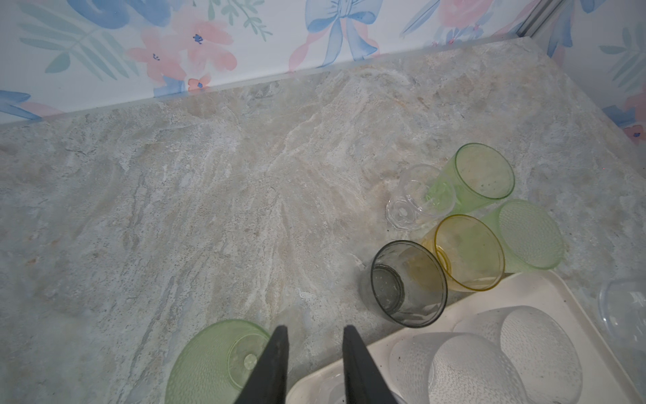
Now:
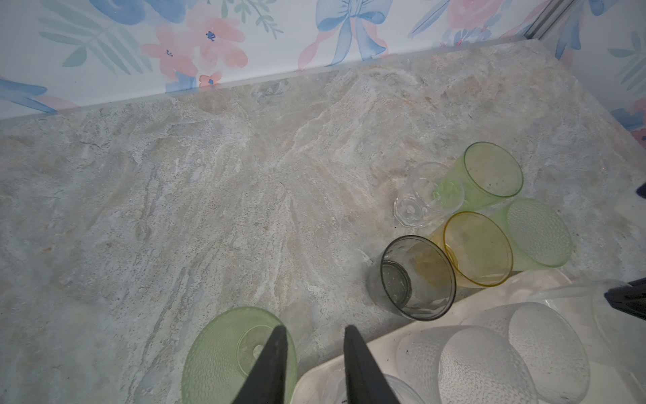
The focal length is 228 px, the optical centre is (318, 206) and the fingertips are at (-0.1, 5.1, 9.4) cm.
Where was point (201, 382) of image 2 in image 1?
[187, 398]
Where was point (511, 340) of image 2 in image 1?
[503, 344]
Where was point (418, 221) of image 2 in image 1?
[410, 223]
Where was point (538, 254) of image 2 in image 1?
[530, 256]
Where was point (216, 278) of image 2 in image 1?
[205, 287]
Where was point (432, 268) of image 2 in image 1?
[424, 272]
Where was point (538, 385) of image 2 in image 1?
[530, 390]
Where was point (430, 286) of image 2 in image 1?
[423, 290]
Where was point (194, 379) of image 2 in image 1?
[178, 396]
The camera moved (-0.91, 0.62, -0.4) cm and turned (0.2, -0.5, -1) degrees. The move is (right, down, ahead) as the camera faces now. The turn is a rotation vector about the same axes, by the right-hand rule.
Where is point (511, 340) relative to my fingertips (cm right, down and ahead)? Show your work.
Match in image 1: (503, 344)
Lens distortion: small
Corrected for the turn = (503, 344) rotated by (-0.2, 0.5, 1) degrees = (504, 349)
Disparity in y = 349 - 340 = 9 px, too small to triangulate
Depth by eye ≈ 19.7 cm
Right of the camera ≈ 16.8 cm
Down from the camera ≈ 10.9 cm
Offset = (right, down, depth) - fingertips = (16.8, 10.9, 19.7) - (-0.1, 5.1, 9.4) = (16.9, 5.8, 10.3) cm
If I closed now, would that point be between the fingertips? no
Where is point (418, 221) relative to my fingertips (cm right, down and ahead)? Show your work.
Match in image 1: (410, 223)
Lens distortion: small
Corrected for the turn = (410, 223) rotated by (-0.2, 0.5, 1) degrees = (412, 225)
Disparity in x = 412 - 418 = -6 px, too small to triangulate
Depth by eye ≈ 31.6 cm
Right of the camera ≈ 13.9 cm
Down from the camera ≈ 1.9 cm
Offset = (right, down, depth) - fingertips = (13.9, 1.9, 31.6) - (-0.1, 5.1, 9.4) = (14.0, -3.2, 22.2) cm
If I closed now, would that point be between the fingertips? no
